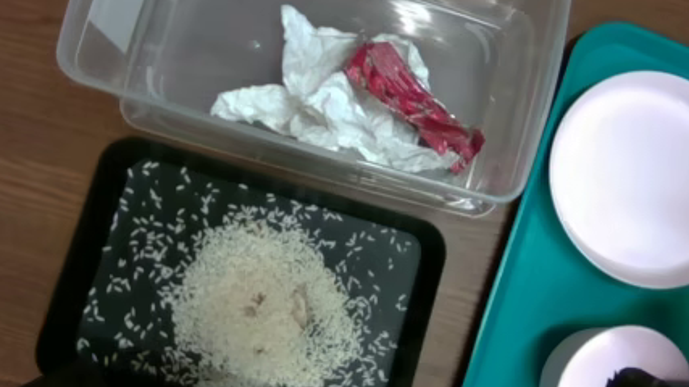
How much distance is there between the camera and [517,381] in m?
0.432

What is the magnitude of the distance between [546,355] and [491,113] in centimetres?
21.1

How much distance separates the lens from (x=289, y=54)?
1.359 ft

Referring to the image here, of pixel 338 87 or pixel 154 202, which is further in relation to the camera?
pixel 154 202

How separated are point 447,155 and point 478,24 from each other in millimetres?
135

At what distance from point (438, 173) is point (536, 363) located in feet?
0.595

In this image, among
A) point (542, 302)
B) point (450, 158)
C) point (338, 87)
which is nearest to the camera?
point (338, 87)

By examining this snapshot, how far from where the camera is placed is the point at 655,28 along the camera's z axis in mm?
479

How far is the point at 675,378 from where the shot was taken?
42.3 cm

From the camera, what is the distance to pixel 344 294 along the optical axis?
428 millimetres

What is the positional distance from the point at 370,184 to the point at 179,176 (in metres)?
0.156

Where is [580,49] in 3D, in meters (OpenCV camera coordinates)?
(0.210, -0.129, 0.462)

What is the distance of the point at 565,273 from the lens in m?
0.444

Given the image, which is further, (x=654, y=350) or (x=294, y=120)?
(x=654, y=350)

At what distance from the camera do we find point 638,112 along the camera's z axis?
46.2 cm

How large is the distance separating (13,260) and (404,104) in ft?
1.084

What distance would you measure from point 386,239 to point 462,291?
7.8 cm

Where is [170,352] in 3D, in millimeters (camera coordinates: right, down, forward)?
(-137, 125, 414)

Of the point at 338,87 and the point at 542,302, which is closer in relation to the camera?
the point at 338,87

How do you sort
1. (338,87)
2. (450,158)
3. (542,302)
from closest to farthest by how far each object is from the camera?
(338,87) → (450,158) → (542,302)

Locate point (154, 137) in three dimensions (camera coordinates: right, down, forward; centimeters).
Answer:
(-15.5, -4.5, 43.3)

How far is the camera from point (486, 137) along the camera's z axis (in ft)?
1.449

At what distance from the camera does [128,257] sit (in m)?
0.419
